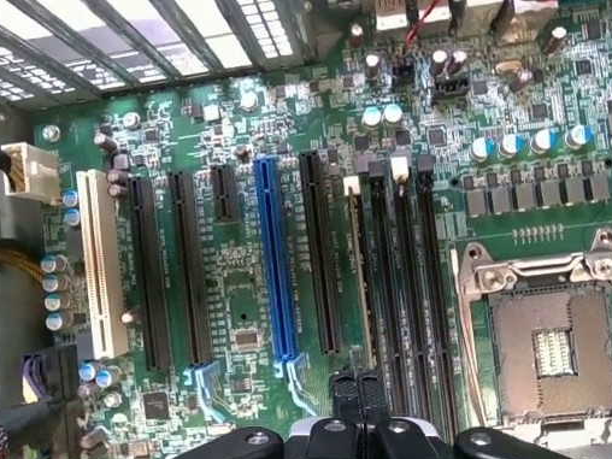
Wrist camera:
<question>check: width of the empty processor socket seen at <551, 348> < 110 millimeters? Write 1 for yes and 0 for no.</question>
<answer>1</answer>
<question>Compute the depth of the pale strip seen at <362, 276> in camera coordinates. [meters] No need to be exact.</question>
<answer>0.21 meters</answer>
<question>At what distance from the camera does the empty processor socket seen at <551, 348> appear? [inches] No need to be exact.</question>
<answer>8 inches</answer>
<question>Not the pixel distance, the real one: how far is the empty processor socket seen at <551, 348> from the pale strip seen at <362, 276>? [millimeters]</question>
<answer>88 millimeters</answer>
